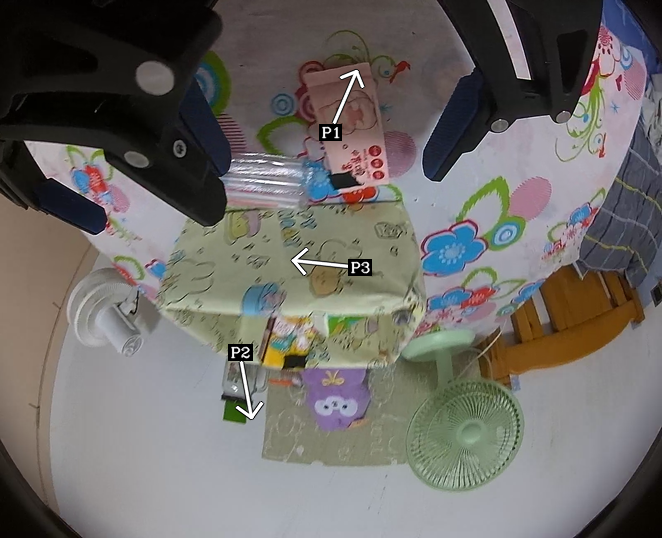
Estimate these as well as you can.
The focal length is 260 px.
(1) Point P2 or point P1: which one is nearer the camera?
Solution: point P1
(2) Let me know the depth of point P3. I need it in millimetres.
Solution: about 166 millimeters
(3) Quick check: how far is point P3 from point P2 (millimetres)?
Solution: about 584 millimeters
